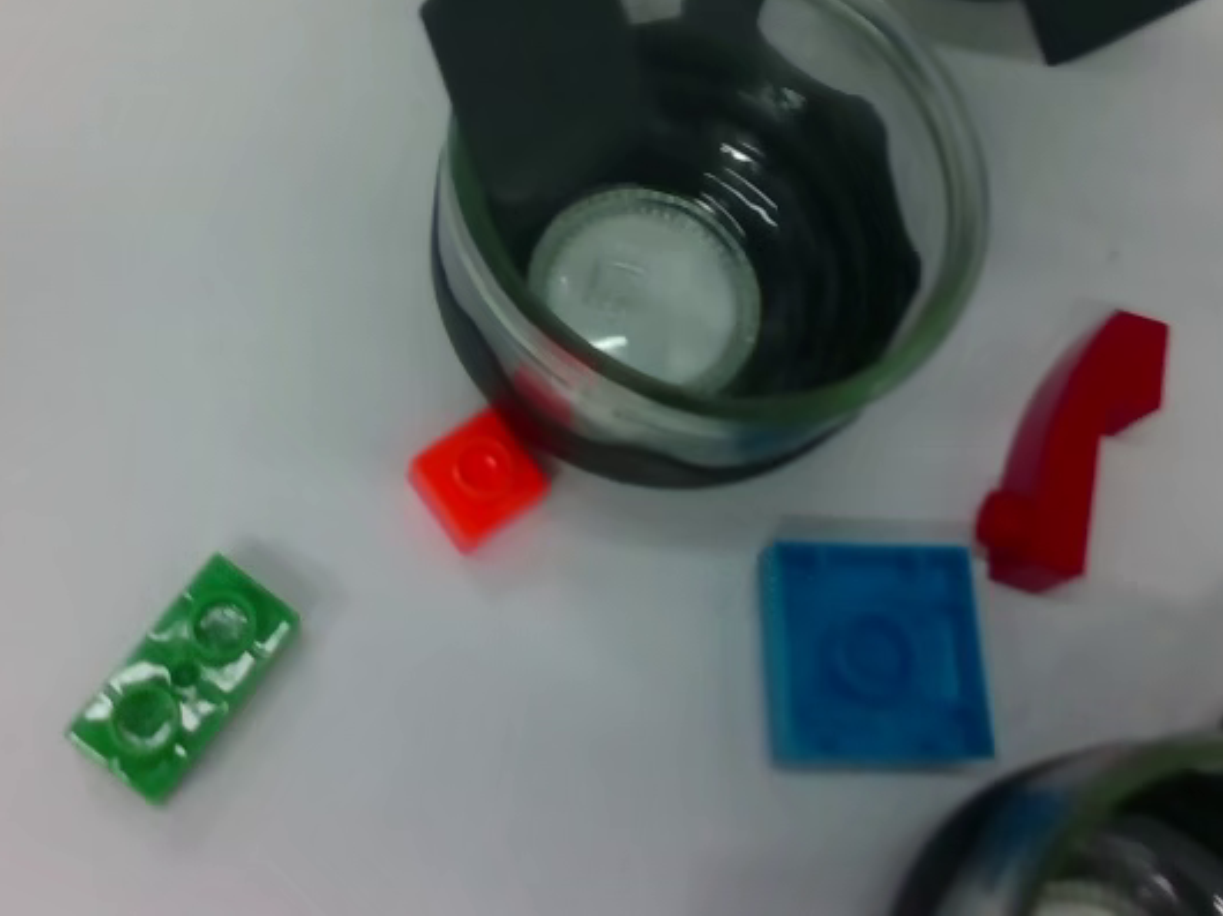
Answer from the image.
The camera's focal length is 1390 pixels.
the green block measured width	16 mm
